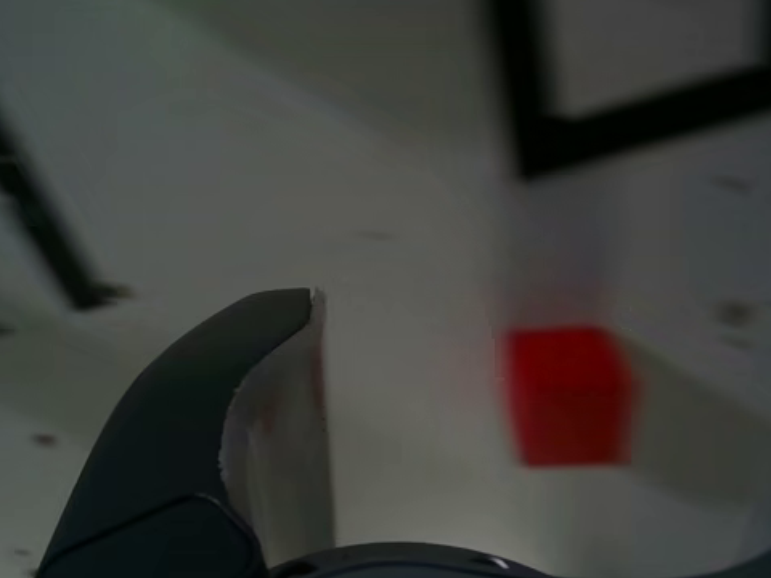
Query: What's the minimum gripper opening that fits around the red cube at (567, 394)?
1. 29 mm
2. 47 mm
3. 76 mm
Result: 2.
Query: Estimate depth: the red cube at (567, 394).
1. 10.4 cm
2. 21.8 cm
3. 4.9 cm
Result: 2.
